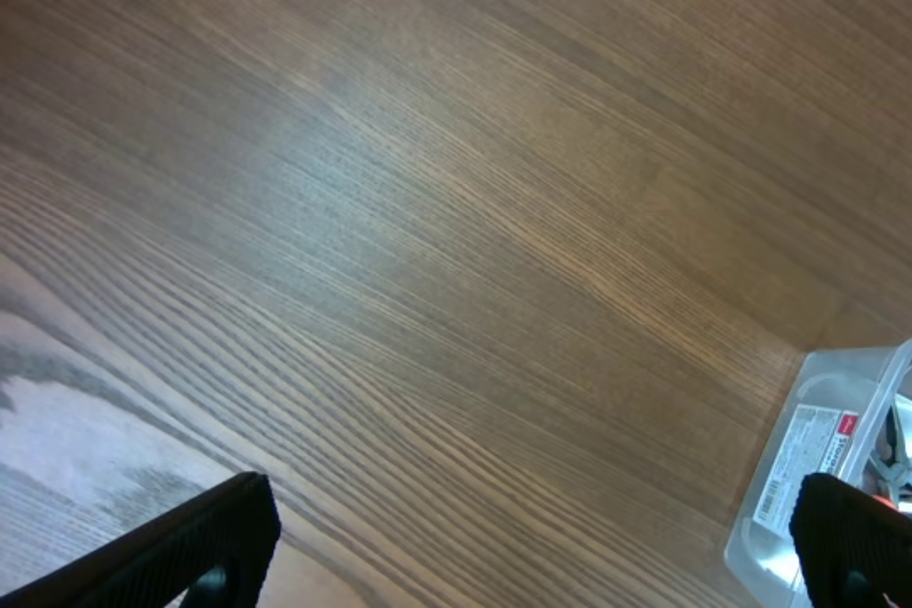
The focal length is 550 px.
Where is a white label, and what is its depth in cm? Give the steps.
Position in the image: (821, 424)
Edges: (777, 532), (829, 409)
Size in the image = sqrt((829 - 777)^2 + (532 - 409)^2) = 134 px
True size: about 7.8 cm
Depth = focal length * true size / size in the image = 550 * 7.8 / 134 = 32.0 cm
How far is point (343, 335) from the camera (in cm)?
34.3
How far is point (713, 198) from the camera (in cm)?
38.1
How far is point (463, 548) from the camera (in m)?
0.347
